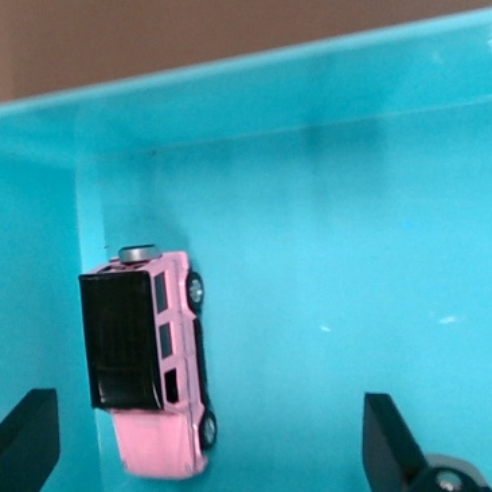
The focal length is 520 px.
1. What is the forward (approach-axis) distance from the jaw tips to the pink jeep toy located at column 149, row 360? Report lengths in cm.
9.1 cm along the approach axis.
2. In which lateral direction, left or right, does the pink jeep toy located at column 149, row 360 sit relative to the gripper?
Confirmed: left.
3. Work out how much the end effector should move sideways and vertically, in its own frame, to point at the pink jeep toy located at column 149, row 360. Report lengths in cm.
Move 3.8 cm left and 2.3 cm down.
